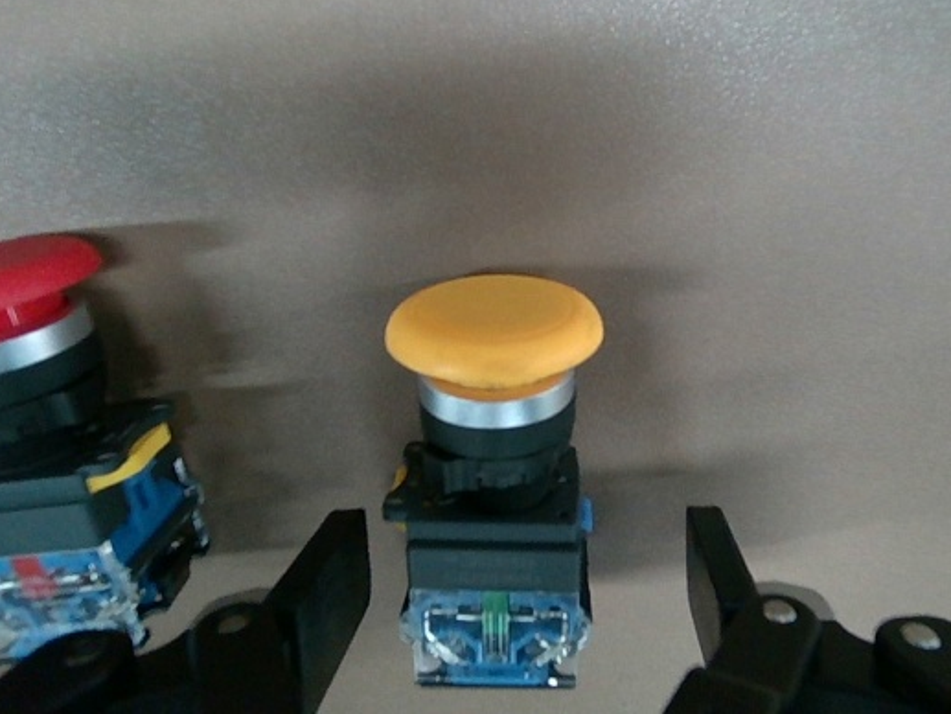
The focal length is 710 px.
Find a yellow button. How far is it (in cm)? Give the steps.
Location: (497, 337)
Edges: (385, 337), (602, 337)
Span in pixels = 602 - 385 = 217 px
Physical span ≈ 3.9 cm
Distance from the camera = focal length · physical span / span in pixels = 710 · 3.9 / 217 = 12.8 cm
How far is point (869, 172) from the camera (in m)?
0.145
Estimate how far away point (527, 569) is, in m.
0.135
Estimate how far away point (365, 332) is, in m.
0.153
